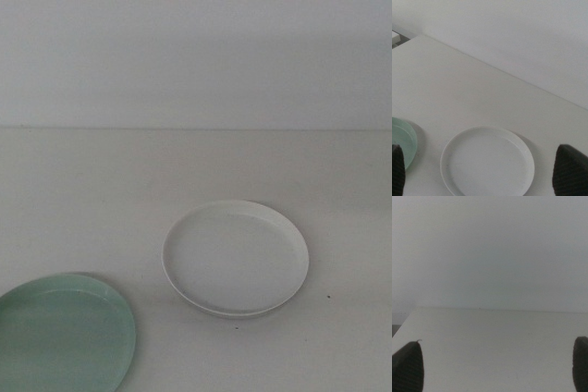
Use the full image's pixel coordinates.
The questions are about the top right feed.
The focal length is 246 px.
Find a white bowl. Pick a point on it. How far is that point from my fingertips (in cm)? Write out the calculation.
Where the fingertips would meet: at (480, 163), depth: about 11.9 cm
White bowl: at (486, 163), depth: about 52.1 cm
Ahead = object depth - fingertip depth = 52.1 - 11.9 = 40.2 cm
Right of the fingertips: about 3.6 cm
Down from the fingertips: about 10.7 cm
Total distance = sqrt(ahead^2 + right^2 + down^2) = sqrt(40.2^2 + 3.6^2 + 10.7^2) = 41.8 cm
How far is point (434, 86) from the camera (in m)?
0.694
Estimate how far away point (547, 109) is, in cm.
62.5
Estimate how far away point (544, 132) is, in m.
0.575
